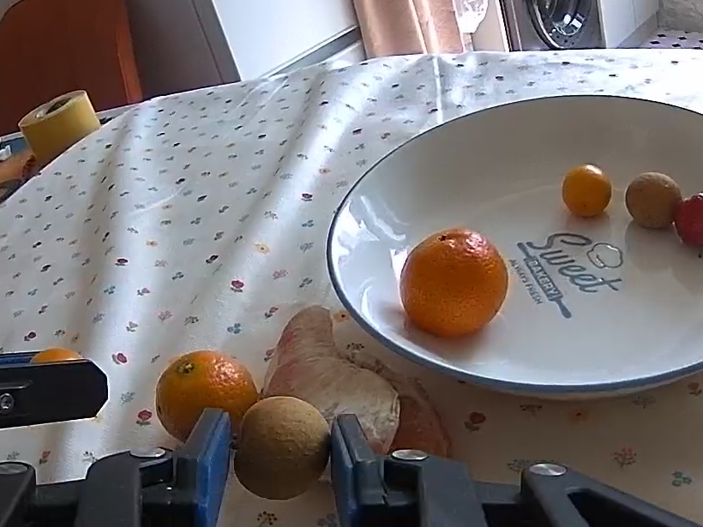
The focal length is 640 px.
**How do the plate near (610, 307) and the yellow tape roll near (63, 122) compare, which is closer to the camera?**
The plate is in front.

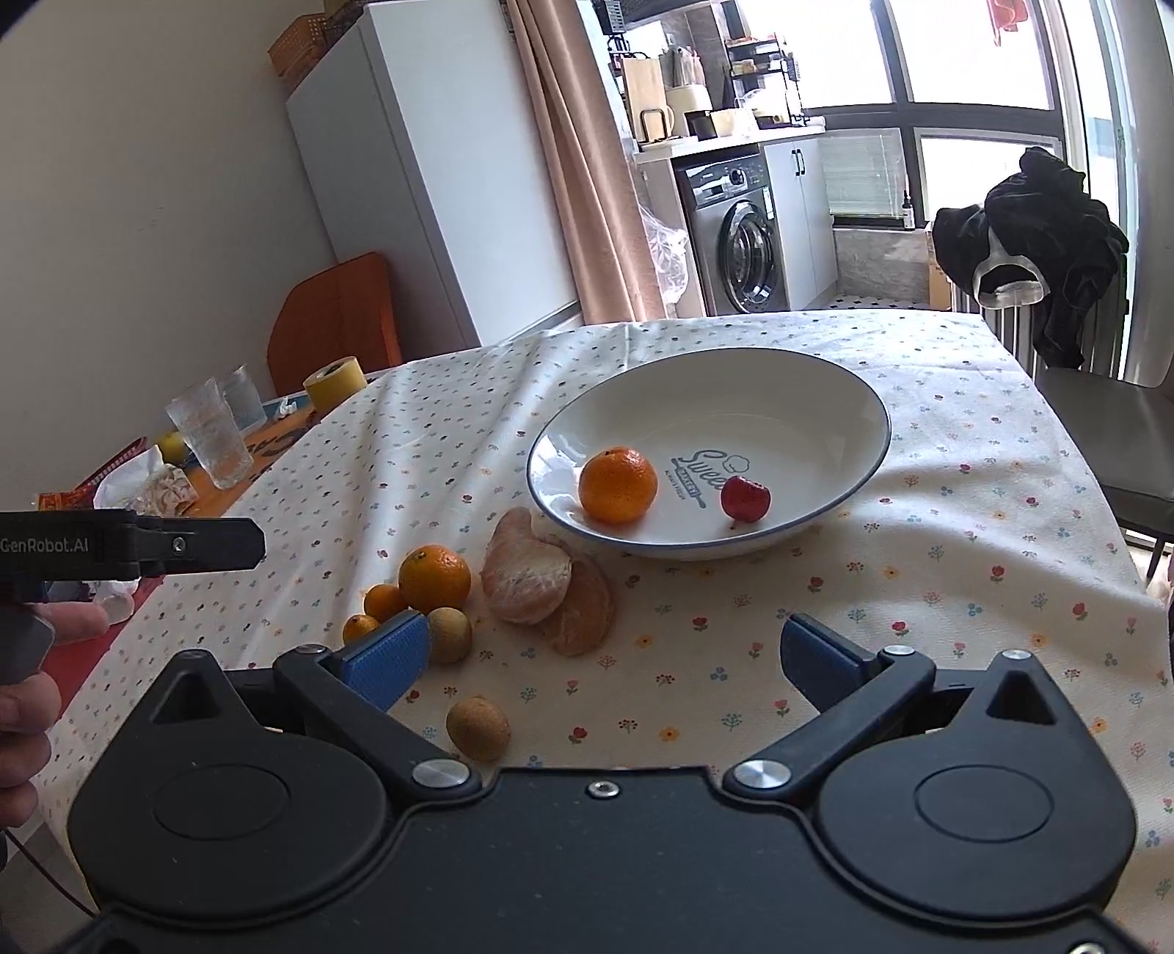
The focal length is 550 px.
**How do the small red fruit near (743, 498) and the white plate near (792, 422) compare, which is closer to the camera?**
The small red fruit is in front.

